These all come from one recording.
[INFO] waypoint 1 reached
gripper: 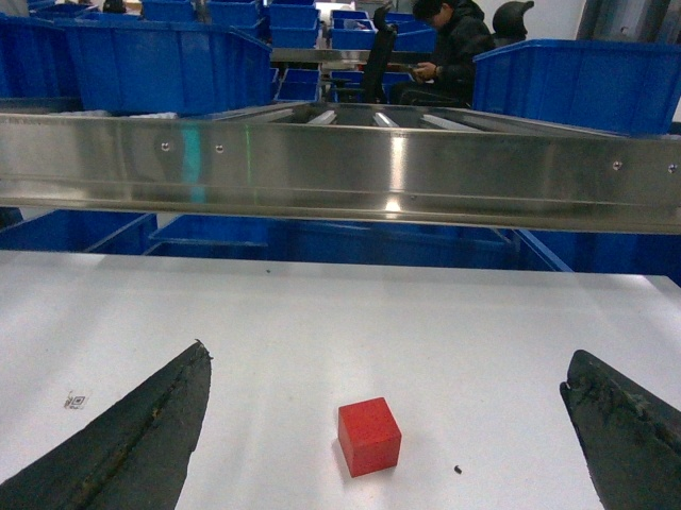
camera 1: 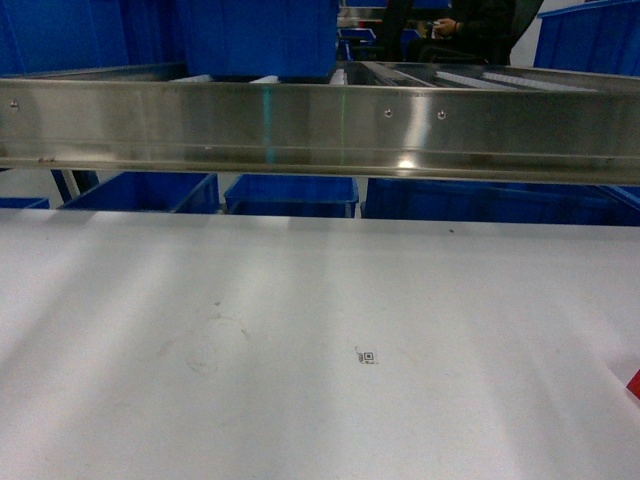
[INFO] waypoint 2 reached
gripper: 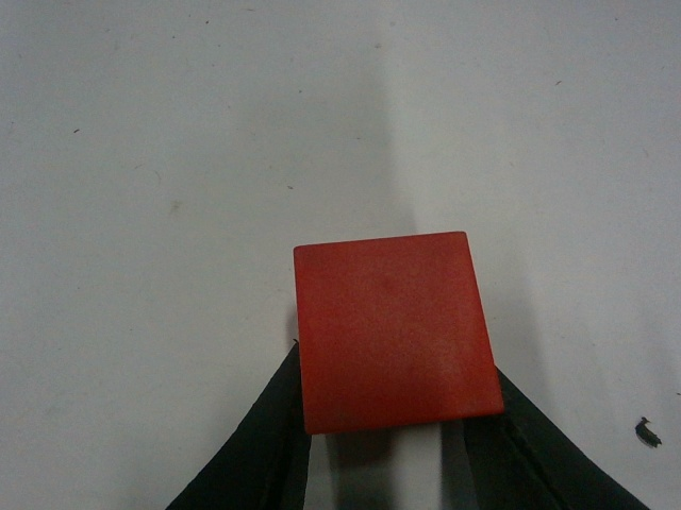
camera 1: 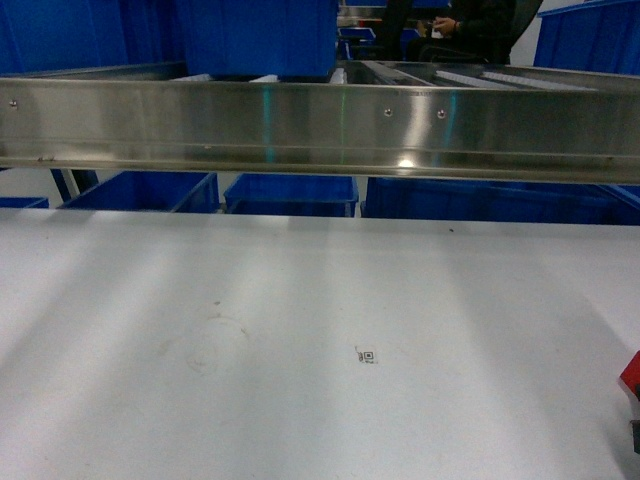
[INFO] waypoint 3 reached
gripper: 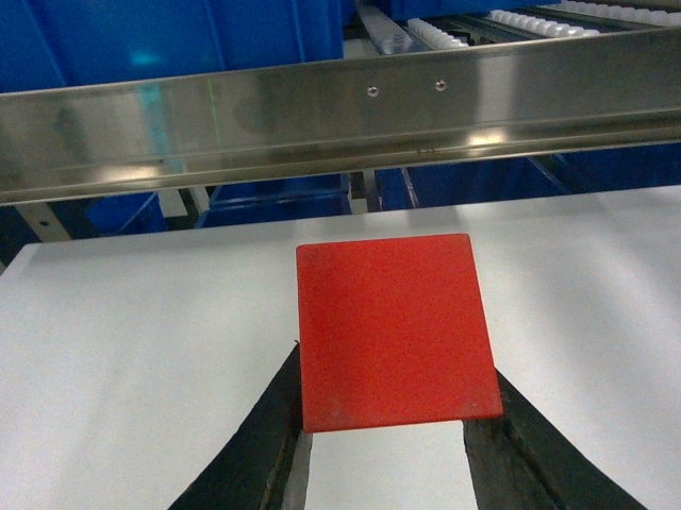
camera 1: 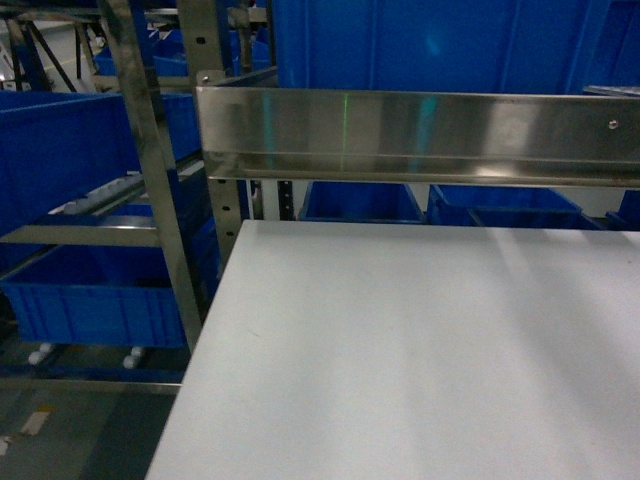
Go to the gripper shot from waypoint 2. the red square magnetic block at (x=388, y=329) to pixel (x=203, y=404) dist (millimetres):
58
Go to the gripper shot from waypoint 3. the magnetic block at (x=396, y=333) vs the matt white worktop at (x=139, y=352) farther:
matt white worktop
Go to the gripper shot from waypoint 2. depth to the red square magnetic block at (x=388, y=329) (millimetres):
78
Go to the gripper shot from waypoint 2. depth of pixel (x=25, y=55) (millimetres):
146
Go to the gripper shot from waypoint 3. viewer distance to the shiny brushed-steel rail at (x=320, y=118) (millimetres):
374
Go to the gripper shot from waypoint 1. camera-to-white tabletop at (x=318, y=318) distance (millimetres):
451
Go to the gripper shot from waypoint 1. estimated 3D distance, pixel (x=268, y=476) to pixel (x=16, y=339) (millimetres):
296
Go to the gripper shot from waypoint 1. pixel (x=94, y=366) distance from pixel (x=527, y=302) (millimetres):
450
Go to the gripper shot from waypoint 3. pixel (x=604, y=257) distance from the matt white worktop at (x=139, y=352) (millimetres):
457
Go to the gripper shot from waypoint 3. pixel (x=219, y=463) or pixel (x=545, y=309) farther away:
pixel (x=545, y=309)
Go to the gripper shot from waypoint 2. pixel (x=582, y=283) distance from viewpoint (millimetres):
120
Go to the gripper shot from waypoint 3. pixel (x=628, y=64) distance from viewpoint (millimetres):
364
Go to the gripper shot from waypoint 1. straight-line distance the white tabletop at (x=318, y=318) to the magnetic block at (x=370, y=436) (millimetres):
180
